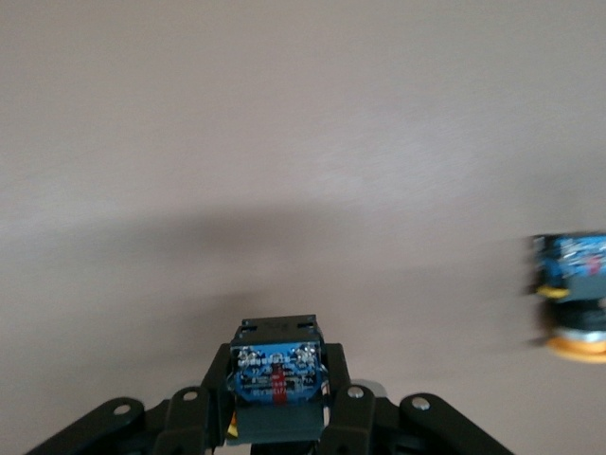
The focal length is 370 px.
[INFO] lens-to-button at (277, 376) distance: 13.1 centimetres.
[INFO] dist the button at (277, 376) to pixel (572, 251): 19.9 centimetres.
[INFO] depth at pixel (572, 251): 22.2 centimetres.
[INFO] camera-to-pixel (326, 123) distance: 24.1 centimetres.
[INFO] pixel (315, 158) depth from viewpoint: 24.3 centimetres.
